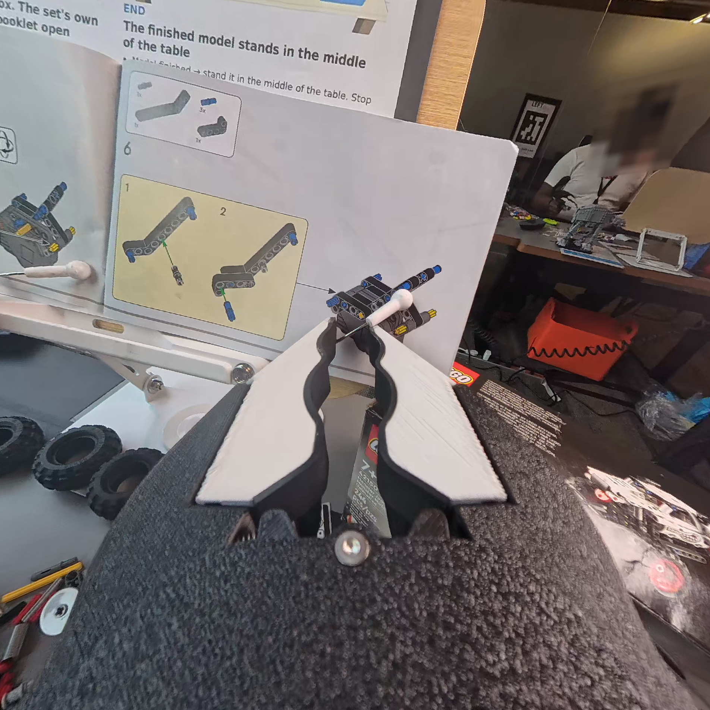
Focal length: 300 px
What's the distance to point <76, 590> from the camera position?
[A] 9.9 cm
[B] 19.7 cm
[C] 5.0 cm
B
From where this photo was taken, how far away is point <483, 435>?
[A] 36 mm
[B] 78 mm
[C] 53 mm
B
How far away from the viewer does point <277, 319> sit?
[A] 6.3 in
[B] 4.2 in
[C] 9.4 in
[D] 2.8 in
A
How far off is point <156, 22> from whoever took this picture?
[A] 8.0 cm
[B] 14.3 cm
B
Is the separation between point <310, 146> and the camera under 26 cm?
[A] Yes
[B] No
A
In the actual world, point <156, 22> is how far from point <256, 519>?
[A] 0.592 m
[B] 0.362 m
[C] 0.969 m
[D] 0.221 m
D
